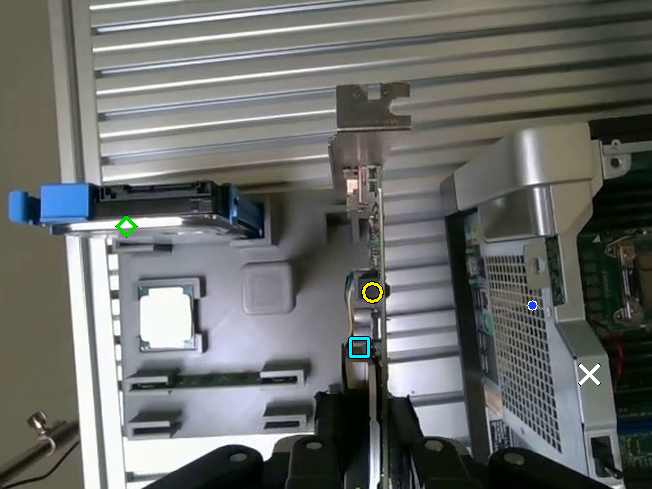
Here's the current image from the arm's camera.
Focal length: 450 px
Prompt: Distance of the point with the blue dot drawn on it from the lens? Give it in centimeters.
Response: Measured from the camera, the point with the blue dot drawn on it is 26.0 cm away.

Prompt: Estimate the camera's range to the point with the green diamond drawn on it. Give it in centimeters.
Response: The distance between the lens and the point with the green diamond drawn on it is 24.2 cm.

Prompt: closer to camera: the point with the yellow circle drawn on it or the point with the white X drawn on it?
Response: Out of the point with the yellow circle drawn on it and the point with the white X drawn on it, closest to the camera is the point with the yellow circle drawn on it.

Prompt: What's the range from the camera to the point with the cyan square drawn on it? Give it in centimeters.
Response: The image puts the point with the cyan square drawn on it at a depth of 15.3 cm.

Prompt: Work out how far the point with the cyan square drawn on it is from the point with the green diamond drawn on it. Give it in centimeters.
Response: The segment joining the point with the cyan square drawn on it and the point with the green diamond drawn on it has a length of 15.6 cm.

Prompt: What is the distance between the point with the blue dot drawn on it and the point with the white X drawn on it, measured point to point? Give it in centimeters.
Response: The distance of the point with the blue dot drawn on it from the point with the white X drawn on it is about 5.1 cm.

